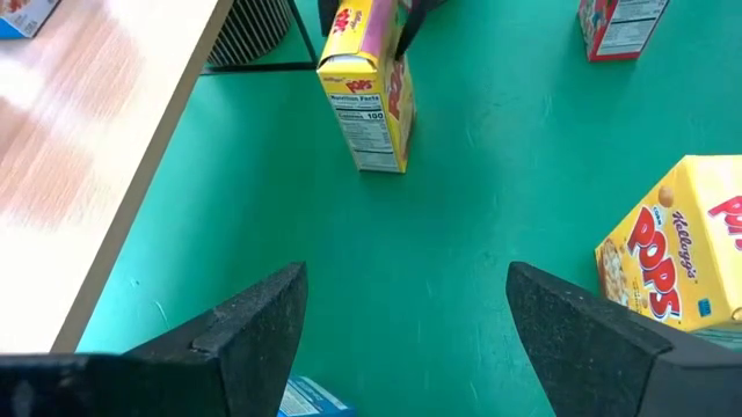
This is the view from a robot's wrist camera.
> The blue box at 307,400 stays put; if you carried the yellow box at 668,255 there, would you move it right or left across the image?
left
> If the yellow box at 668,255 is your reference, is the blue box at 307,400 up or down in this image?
down
